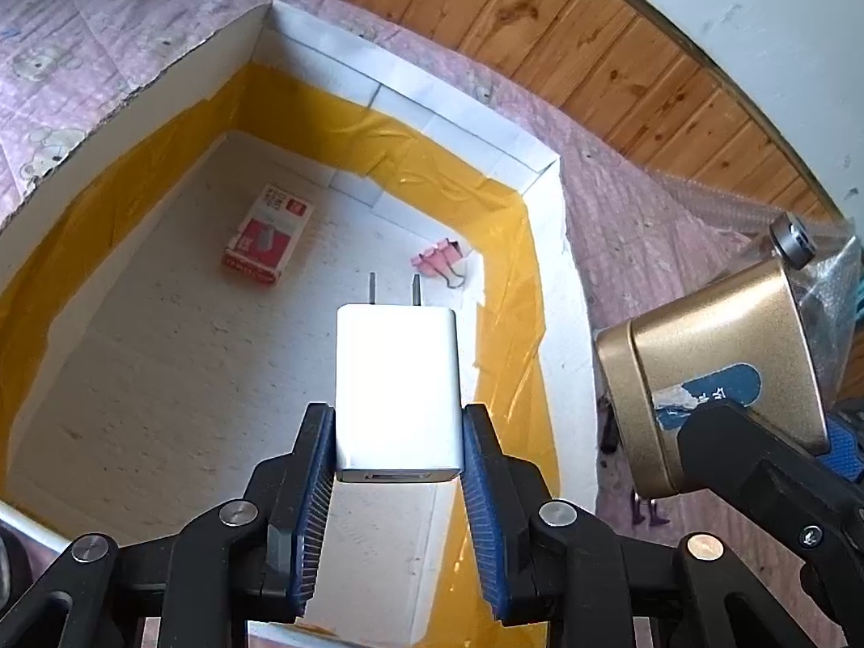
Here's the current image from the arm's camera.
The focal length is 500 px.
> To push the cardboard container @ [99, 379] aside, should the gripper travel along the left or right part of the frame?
left
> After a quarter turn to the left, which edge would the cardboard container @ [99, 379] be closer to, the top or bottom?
bottom
